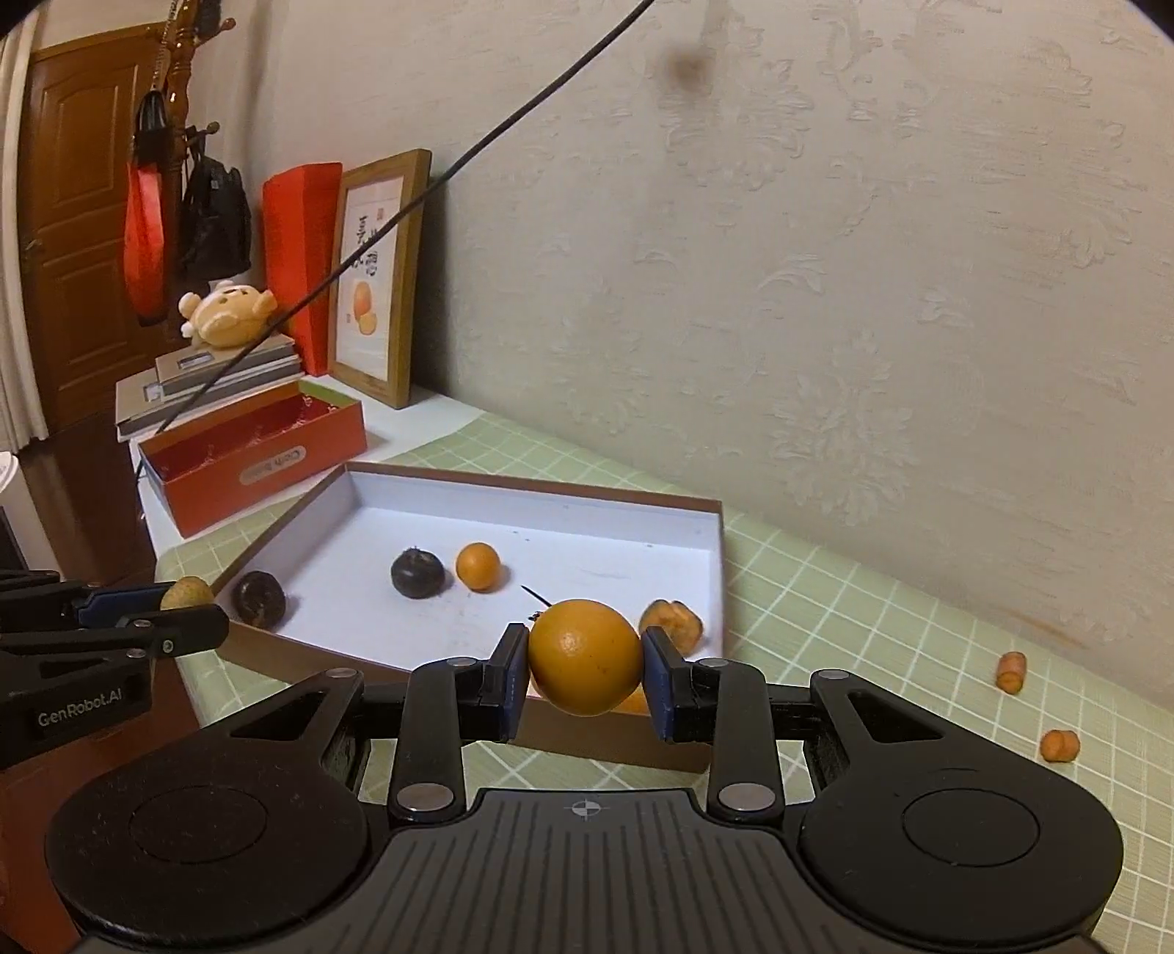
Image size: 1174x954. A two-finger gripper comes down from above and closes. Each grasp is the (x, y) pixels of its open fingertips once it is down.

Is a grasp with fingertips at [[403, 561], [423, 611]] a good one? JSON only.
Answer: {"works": true}

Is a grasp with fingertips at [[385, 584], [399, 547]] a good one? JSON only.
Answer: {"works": false, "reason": "slips"}

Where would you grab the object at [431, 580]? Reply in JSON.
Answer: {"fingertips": [[387, 603], [448, 561]]}

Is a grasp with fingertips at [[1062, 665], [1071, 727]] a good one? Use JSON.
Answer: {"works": false, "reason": "misses"}

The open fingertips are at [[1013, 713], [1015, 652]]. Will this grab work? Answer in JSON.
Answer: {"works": true}

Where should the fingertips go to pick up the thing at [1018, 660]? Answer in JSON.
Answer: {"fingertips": [[983, 669], [1030, 687]]}

